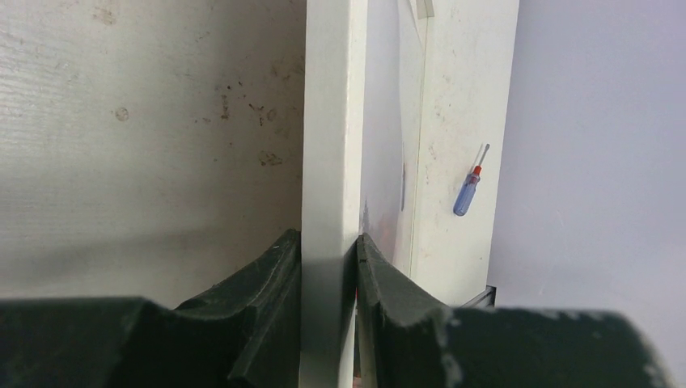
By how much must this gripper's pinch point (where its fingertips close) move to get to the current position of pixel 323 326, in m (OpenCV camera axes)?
(-0.001, 0.027, -0.030)

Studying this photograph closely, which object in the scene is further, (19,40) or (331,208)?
(19,40)

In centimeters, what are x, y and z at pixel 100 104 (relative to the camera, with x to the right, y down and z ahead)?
(-11.8, -4.6, 17.0)

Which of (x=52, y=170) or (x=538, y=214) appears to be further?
(x=538, y=214)

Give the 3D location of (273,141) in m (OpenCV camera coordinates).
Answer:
(-0.050, -0.042, 0.257)

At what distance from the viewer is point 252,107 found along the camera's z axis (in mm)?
240

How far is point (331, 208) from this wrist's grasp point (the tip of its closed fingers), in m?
0.036

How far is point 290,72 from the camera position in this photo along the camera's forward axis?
0.262 metres

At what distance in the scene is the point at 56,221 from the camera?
0.530 feet

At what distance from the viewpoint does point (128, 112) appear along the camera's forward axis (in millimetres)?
180

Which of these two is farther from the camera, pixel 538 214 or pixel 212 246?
pixel 538 214

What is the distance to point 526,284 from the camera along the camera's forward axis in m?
0.766

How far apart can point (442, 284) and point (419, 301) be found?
1.695ft

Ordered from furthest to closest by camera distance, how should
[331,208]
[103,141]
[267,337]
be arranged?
[103,141] → [331,208] → [267,337]

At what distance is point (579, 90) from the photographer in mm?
711

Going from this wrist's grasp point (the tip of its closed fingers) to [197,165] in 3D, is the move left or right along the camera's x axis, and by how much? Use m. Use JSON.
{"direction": "left", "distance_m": 0.083}

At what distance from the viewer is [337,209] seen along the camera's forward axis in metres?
0.116

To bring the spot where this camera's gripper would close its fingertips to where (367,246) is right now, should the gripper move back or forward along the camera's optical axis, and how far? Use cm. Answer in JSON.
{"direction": "back", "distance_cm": 2.9}

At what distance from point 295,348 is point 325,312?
1.5cm

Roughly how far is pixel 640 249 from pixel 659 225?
0.176ft

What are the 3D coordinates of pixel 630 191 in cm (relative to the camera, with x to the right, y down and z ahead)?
(55.0, -1.2, 65.7)

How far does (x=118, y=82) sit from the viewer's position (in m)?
0.175

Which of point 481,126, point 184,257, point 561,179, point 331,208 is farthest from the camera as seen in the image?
point 561,179

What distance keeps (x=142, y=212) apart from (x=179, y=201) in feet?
0.070

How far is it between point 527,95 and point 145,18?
794 millimetres

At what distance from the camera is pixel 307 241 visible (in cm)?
11.9

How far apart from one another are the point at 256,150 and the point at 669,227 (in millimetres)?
757
